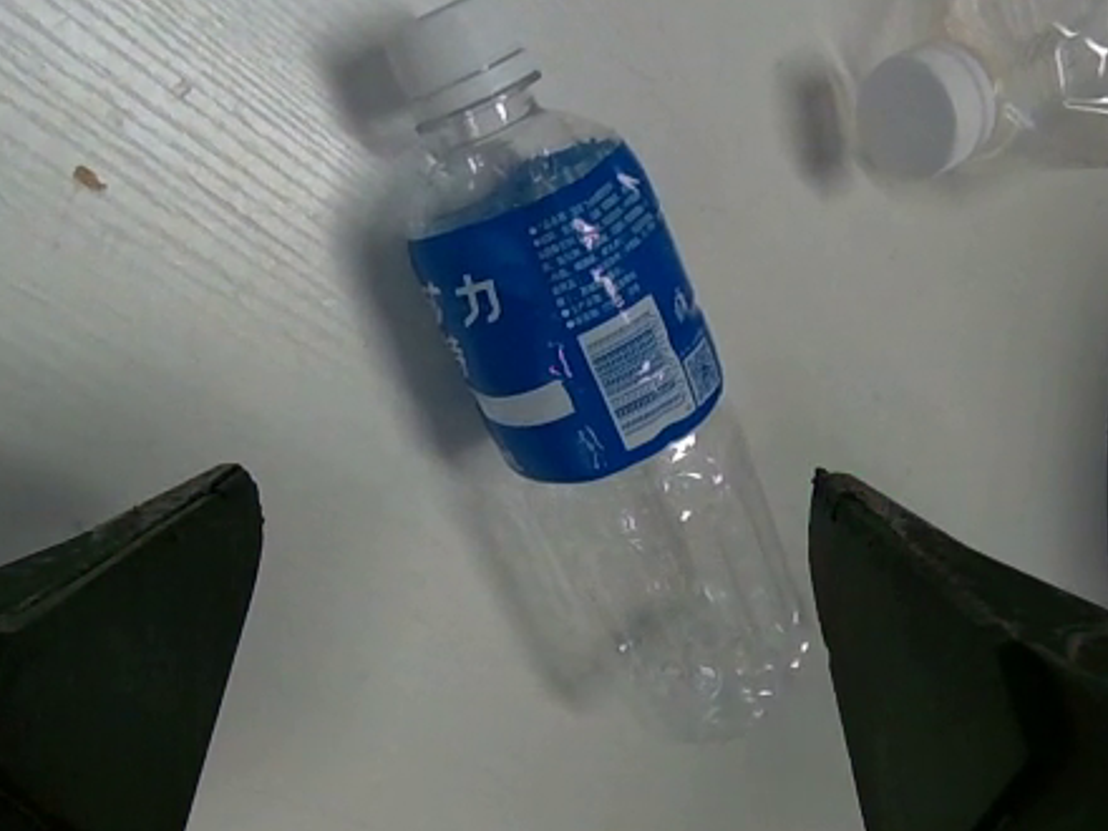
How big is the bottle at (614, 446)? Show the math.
Real span ≈ 20.6 cm
Edge pixels: (456, 2), (717, 735)
Span in pixels = √((717 − 456)² + (735 − 2)²) = 778 px
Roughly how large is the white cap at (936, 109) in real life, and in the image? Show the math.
Real span ≈ 4.2 cm
Edge pixels: (857, 109), (995, 109)
Span in pixels = 995 − 857 = 138 px
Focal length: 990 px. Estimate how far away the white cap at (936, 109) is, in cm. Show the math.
Distance from the camera = focal length × real span / span in pixels = 990 × 4.2 / 138 = 30.1 cm
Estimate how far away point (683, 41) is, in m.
0.301
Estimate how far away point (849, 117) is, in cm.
34.7
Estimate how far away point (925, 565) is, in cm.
10.2
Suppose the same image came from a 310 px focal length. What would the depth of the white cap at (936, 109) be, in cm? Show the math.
Distance from the camera = focal length × real span / span in pixels = 310 × 4.2 / 138 = 9.4 cm
